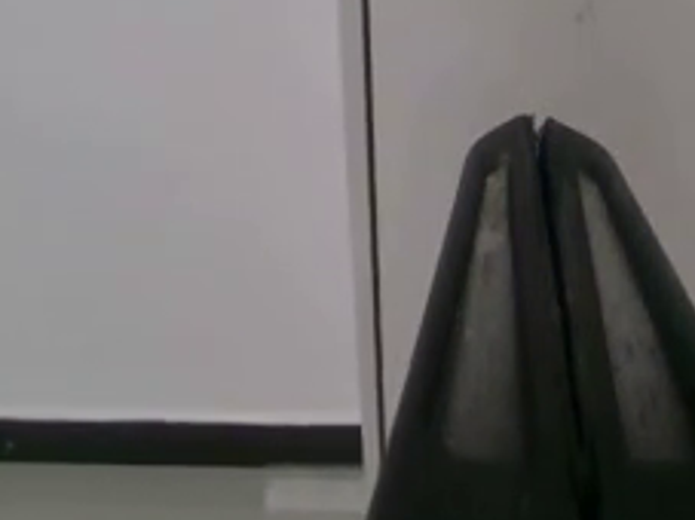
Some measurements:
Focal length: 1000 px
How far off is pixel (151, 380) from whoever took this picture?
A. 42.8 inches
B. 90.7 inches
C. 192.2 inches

A. 42.8 inches

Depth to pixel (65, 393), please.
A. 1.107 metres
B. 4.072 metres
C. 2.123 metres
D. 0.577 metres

A. 1.107 metres

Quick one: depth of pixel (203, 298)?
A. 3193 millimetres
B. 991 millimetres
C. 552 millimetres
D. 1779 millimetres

B. 991 millimetres

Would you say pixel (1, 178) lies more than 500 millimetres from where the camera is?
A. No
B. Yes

B. Yes

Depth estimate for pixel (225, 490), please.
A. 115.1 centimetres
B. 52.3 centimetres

A. 115.1 centimetres

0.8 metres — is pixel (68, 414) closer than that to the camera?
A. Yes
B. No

B. No

